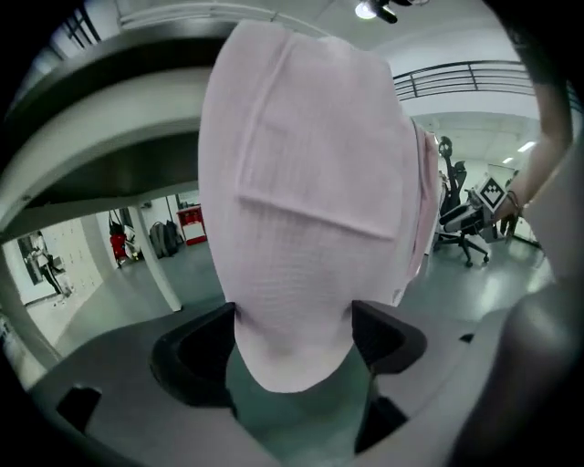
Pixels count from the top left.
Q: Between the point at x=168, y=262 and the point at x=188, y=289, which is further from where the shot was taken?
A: The point at x=168, y=262.
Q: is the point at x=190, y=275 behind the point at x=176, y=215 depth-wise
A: No.
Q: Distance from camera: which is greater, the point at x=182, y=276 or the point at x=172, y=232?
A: It's the point at x=172, y=232.
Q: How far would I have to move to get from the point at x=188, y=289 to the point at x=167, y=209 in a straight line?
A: Looks like 174 centimeters.
